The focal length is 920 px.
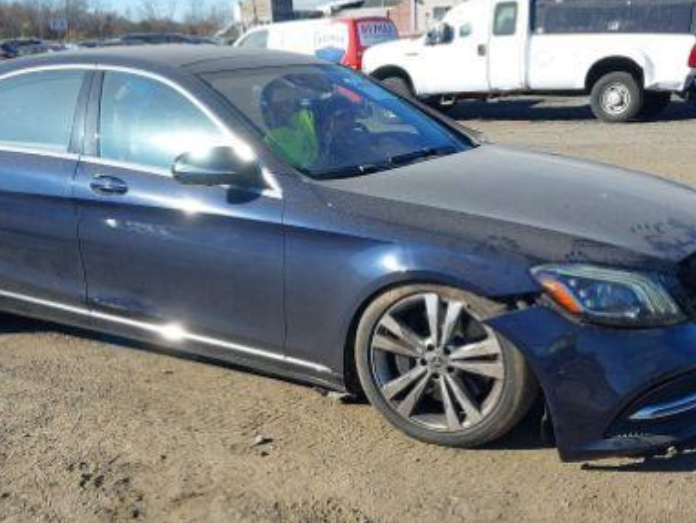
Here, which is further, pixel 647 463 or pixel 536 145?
pixel 536 145

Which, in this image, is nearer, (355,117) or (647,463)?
(647,463)

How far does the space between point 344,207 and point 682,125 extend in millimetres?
12252

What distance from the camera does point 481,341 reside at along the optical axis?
3437mm

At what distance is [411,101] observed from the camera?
515 centimetres

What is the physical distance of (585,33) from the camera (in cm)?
1540

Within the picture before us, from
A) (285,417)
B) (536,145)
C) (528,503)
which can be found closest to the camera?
(528,503)

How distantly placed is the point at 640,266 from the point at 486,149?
156 cm

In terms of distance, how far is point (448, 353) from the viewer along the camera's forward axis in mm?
3498

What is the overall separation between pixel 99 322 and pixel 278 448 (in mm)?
1278

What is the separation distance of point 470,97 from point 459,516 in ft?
46.3

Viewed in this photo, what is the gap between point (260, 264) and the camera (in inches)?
152

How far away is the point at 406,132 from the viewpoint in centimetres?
463

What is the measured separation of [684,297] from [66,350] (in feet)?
10.3

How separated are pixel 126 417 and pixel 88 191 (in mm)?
1076

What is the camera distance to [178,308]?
4.14m

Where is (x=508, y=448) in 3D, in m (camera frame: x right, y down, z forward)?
(0.63, 0.74, 3.60)

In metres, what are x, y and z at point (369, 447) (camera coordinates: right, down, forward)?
(0.09, 0.75, 3.69)

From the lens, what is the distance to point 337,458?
361 centimetres

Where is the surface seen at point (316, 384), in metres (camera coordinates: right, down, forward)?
(-0.13, 0.53, 3.91)

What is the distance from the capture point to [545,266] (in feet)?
10.9

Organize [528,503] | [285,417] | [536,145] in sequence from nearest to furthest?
[528,503] → [285,417] → [536,145]

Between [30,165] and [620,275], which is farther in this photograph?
[30,165]
